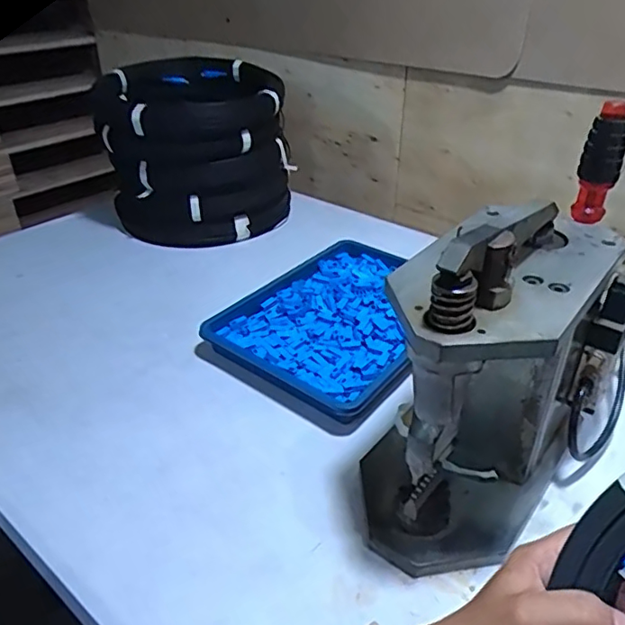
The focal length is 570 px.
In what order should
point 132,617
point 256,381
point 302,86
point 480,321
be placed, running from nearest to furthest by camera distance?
point 480,321
point 132,617
point 256,381
point 302,86

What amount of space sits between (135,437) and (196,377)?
112 mm

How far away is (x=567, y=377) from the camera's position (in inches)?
20.91

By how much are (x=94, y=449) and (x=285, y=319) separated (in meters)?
0.285

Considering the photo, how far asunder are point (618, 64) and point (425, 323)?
695mm

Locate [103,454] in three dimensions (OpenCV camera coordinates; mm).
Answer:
(-210, 142, 570)

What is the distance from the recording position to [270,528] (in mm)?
512

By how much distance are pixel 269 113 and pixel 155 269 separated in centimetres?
29.5

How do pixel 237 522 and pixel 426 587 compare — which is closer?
pixel 426 587

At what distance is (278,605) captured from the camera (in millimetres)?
450

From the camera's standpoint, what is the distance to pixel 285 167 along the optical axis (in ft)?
3.118

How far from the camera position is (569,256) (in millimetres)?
466

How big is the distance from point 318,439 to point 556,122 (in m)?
0.609

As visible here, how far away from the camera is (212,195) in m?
0.890

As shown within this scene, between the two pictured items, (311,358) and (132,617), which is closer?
(132,617)

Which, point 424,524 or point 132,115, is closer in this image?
point 424,524

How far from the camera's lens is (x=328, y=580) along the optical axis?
1.520 feet

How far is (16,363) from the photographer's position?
0.680 m

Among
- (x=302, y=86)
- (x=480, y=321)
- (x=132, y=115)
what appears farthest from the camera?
(x=302, y=86)

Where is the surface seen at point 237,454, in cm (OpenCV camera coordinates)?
(-7.8, 14.6, 58.8)

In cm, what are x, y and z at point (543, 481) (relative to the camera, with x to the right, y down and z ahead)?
(21.7, 15.9, 53.5)

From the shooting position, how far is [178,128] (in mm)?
805

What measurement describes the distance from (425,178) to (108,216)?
0.578 m
